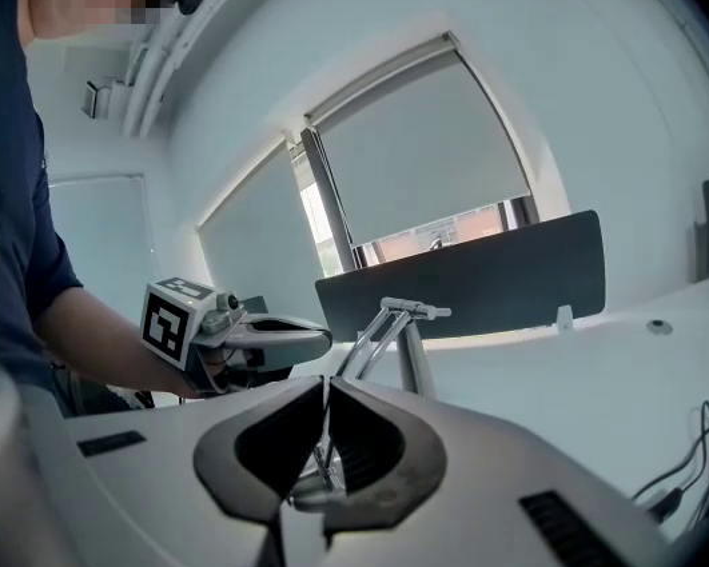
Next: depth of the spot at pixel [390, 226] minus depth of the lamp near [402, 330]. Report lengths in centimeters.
62.1

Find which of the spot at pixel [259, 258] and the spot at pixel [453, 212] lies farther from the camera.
spot at pixel [259, 258]

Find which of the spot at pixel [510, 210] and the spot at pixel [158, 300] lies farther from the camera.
spot at pixel [510, 210]

